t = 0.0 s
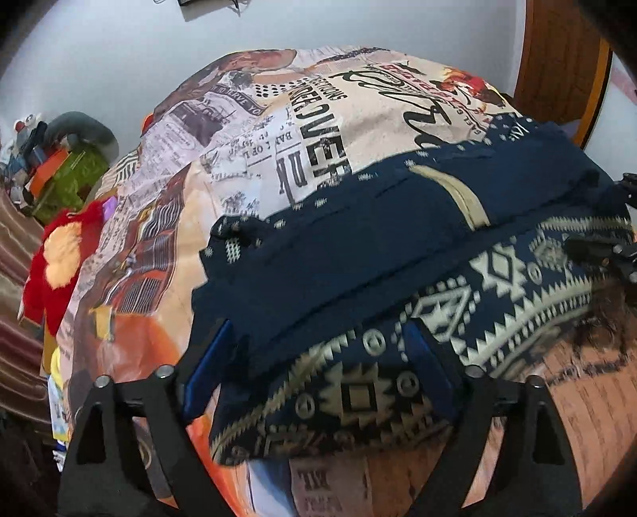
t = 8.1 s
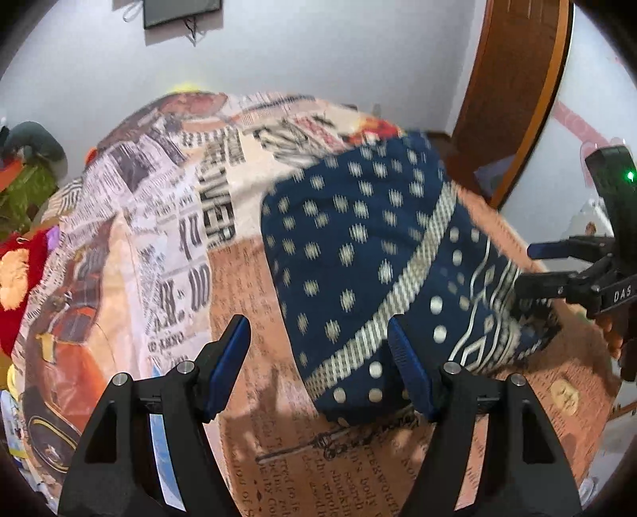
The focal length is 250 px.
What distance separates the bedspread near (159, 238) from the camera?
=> ~11.4 inches
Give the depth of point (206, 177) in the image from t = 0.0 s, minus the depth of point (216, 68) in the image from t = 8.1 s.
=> -26.2 inches
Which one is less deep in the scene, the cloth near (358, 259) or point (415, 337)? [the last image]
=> Point (415, 337)
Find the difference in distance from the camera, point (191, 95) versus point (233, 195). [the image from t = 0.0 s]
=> ~5.6 inches
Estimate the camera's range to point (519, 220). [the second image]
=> ~38.9 inches
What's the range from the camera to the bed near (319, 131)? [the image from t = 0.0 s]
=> ~10.0 inches
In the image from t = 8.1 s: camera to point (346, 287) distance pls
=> ~6.2 inches
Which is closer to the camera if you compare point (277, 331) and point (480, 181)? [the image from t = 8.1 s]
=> Point (277, 331)
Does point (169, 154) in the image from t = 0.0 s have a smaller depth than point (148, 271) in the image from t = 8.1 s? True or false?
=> False
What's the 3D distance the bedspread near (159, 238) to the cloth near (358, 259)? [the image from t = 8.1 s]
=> ~11.1 inches
